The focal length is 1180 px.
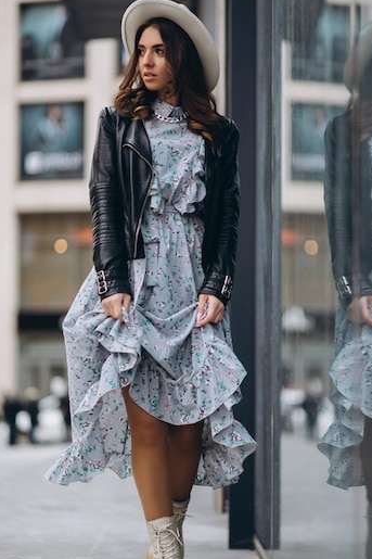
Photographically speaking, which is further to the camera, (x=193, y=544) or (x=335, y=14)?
(x=193, y=544)

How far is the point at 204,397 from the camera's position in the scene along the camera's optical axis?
3382mm

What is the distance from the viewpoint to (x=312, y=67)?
9.25 ft

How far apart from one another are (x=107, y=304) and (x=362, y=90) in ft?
4.89

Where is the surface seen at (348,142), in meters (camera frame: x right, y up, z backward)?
(0.30, 0.25, -2.20)

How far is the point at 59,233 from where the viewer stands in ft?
136

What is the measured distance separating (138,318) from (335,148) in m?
1.19

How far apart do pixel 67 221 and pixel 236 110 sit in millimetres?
36965

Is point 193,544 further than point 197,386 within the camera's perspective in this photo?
Yes

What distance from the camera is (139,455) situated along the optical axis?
344 cm

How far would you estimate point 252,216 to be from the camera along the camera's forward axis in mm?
4885

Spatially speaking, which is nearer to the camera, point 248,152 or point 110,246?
point 110,246

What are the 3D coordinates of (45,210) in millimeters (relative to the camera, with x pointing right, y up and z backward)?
(-4942, 2433, -41383)

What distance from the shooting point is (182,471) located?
357 cm

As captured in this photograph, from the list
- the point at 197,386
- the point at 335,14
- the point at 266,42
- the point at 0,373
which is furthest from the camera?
the point at 0,373

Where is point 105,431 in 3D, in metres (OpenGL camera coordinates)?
(-0.24, -0.46, -3.60)

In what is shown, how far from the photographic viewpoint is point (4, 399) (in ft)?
95.1

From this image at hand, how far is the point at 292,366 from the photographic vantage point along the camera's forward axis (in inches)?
137

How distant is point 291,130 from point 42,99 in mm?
38798

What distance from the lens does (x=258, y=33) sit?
4.79m

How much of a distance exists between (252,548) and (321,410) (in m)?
2.47

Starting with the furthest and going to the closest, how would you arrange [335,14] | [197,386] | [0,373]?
1. [0,373]
2. [197,386]
3. [335,14]

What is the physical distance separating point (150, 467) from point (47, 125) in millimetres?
38573
